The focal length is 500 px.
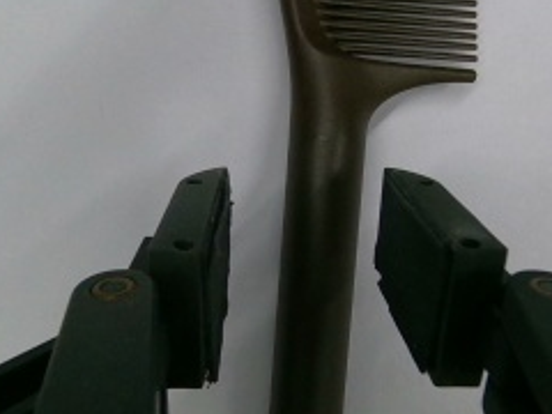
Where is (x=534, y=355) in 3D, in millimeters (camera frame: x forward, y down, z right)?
(63, 19, 33)

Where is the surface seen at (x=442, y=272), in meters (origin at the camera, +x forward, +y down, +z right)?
(0.078, 0.010, 0.026)

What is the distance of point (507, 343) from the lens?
0.073m

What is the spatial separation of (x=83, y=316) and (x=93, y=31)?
0.092 meters

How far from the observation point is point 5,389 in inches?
2.50

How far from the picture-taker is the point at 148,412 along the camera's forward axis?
5.0 cm

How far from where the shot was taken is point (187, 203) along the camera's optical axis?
3.55 inches

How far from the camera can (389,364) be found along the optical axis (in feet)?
0.459

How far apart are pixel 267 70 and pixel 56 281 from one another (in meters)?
0.082

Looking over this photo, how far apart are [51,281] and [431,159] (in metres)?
0.109

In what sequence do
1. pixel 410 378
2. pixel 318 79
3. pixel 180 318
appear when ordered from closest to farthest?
pixel 180 318 < pixel 318 79 < pixel 410 378

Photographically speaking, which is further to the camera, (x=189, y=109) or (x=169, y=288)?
(x=189, y=109)

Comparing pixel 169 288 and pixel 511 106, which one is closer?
pixel 169 288

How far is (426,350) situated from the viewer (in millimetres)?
83

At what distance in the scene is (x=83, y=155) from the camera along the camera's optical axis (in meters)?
0.135

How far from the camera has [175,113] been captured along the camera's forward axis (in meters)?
0.133

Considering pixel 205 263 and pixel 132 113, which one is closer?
pixel 205 263

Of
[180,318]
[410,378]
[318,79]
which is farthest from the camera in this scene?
[410,378]

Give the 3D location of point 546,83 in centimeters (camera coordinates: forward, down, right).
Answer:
(13.0, -3.2, 7.0)

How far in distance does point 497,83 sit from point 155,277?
103 mm

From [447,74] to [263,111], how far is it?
0.155 feet

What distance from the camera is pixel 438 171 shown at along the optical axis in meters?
0.133

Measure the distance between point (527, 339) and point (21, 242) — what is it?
0.127m
